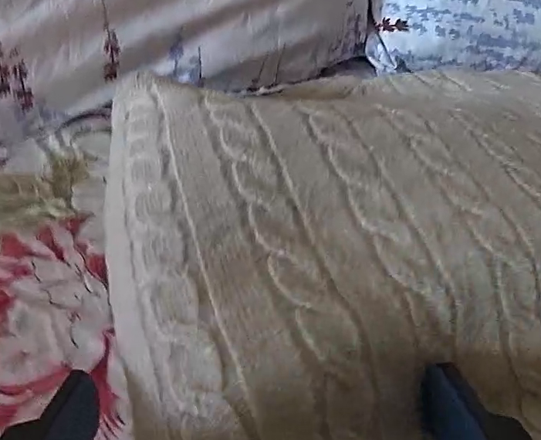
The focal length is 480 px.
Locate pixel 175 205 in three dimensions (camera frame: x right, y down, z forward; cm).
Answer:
(-2.6, -0.4, 13.0)

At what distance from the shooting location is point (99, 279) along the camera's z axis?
0.18 meters

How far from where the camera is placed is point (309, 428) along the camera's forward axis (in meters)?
0.09

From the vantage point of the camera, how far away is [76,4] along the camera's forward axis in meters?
0.20

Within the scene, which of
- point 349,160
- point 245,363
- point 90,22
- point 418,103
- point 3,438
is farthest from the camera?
point 90,22

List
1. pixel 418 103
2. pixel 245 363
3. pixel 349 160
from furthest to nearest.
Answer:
pixel 418 103 > pixel 349 160 > pixel 245 363

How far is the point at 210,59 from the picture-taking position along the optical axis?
252 millimetres

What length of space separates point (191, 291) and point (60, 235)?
11.5 centimetres

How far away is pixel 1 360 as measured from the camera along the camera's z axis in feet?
0.49

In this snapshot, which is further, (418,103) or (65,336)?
(418,103)

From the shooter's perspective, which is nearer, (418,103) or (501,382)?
(501,382)

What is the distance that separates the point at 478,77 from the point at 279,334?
0.588 ft

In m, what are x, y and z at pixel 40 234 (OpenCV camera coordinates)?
(-0.104, 0.005, 0.197)

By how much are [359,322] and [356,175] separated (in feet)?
0.17

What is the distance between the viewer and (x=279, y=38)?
10.20 inches

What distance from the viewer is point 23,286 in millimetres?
175

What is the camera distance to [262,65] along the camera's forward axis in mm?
263

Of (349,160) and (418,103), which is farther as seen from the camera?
(418,103)

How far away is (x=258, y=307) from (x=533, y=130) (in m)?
0.14

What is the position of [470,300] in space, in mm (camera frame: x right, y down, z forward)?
(48, 19, 106)

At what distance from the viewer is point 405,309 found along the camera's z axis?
10.4 cm

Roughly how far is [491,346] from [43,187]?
0.21 metres

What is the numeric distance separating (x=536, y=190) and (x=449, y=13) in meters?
0.17
